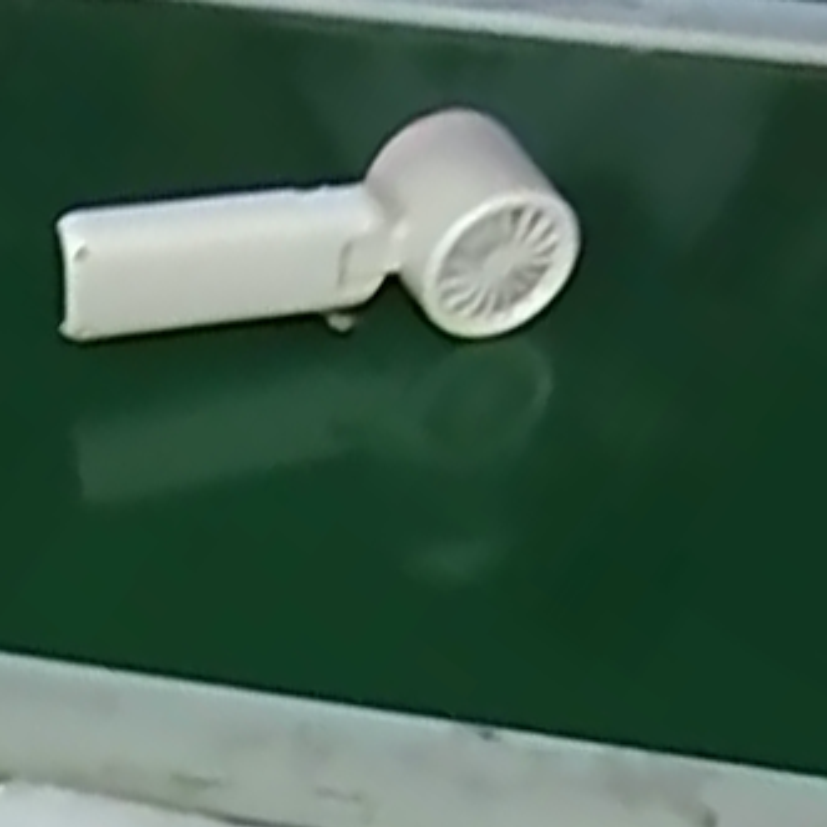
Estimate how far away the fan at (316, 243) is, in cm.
53.5
